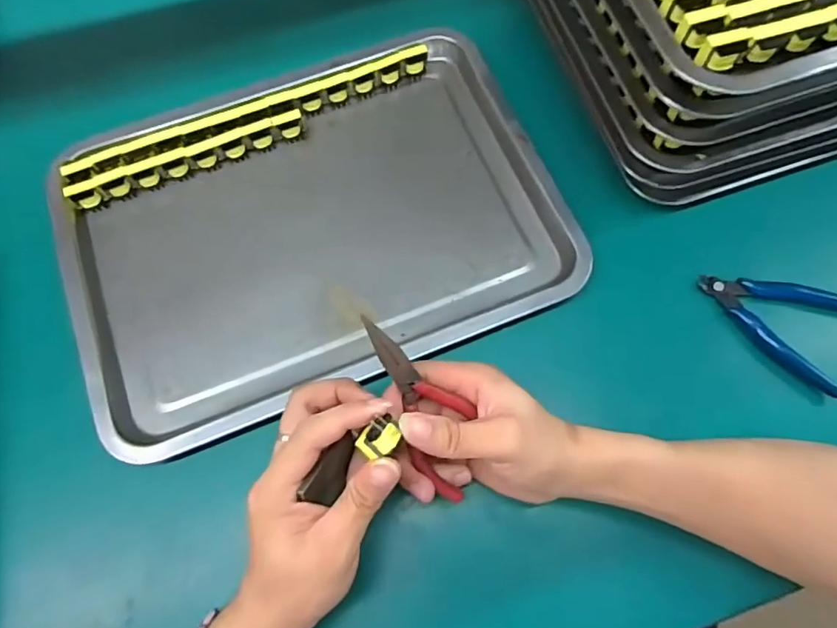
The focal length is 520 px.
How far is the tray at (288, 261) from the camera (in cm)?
42.3
